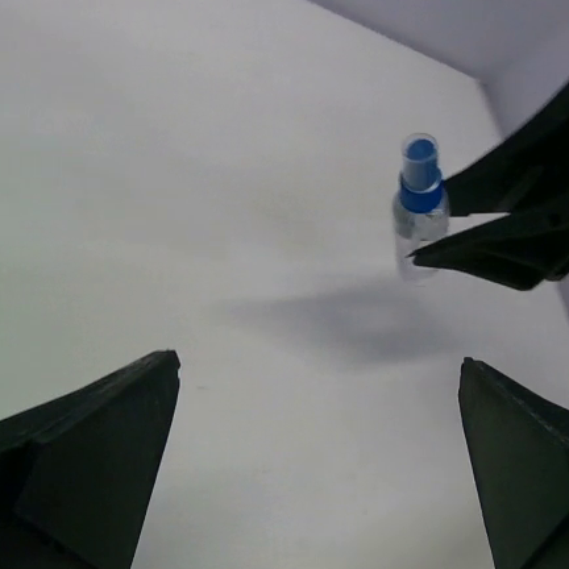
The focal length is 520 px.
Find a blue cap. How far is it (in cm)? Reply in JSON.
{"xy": [422, 189], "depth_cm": 25.8}
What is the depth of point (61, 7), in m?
0.406
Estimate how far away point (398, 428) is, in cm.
49.3
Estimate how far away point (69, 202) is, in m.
0.358
